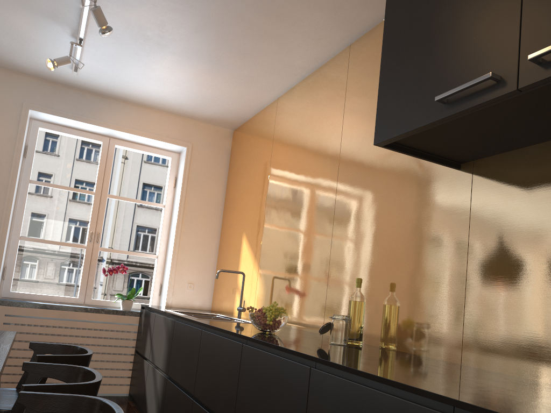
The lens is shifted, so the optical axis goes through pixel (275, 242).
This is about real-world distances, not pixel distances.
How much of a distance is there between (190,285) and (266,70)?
2.21 metres

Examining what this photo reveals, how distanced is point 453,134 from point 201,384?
1839 millimetres

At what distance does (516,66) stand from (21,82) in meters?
4.16

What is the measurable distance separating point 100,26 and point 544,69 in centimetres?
246

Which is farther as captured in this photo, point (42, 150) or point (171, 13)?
point (42, 150)

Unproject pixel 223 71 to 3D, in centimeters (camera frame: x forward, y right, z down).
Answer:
(372, -41, -134)

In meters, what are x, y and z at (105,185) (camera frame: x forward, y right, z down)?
(4.67, -1.67, -0.56)

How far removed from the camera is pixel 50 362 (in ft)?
7.86

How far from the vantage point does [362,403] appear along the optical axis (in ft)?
4.57

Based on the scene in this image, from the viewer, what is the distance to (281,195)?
375 centimetres

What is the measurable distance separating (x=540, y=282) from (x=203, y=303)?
11.7ft

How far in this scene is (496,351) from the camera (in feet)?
5.97

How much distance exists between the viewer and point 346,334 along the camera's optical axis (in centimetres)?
228

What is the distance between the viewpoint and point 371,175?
272 centimetres

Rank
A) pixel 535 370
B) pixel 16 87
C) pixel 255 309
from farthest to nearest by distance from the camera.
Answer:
pixel 16 87, pixel 255 309, pixel 535 370

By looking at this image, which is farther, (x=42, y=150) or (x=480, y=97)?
(x=42, y=150)

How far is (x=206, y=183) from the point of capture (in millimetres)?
4890

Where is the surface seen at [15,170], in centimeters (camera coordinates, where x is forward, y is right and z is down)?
(411, -224, -62)

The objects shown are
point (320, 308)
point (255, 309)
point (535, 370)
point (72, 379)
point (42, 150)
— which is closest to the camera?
point (535, 370)

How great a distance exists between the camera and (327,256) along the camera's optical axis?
3006 millimetres

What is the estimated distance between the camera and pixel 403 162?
248 cm

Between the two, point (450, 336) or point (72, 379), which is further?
point (72, 379)

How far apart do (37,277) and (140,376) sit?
51.3m
